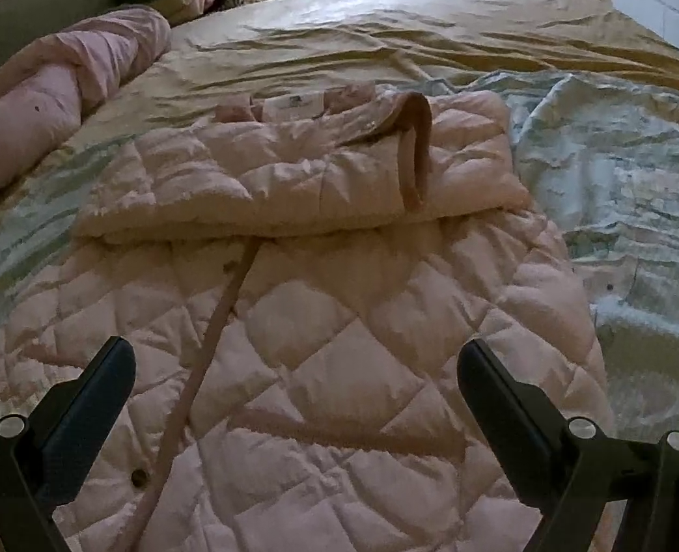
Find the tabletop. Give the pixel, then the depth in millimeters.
I can't tell, because I don't see any tabletop.
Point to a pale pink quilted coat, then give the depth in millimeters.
column 300, row 391, 243 mm
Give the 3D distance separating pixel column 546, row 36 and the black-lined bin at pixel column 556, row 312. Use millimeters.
There isn't a black-lined bin in this view.
